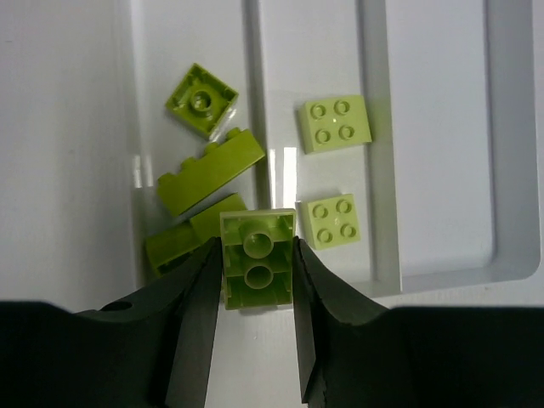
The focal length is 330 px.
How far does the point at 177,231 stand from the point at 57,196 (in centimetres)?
8.1

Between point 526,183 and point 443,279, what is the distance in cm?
8.9

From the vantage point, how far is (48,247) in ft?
0.682

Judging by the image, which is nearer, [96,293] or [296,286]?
[296,286]

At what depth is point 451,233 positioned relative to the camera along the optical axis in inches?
9.90

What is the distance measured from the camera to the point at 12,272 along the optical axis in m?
0.205

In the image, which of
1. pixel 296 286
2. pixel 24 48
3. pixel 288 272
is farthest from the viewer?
pixel 24 48

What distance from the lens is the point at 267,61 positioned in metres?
0.224

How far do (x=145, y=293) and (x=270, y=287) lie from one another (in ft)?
0.228

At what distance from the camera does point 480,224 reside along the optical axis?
25.5 centimetres

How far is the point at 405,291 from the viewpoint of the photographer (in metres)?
0.243

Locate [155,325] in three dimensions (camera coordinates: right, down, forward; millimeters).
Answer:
(-22, 22, 62)

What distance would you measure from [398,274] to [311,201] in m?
0.075

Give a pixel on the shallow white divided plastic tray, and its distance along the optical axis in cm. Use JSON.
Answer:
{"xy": [442, 279], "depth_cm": 25.1}

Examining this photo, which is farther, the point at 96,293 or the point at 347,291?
the point at 96,293

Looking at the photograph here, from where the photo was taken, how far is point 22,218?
0.205 m

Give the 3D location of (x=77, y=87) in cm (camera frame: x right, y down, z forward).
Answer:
(-12.3, -7.7, 20.8)

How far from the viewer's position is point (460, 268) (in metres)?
0.254
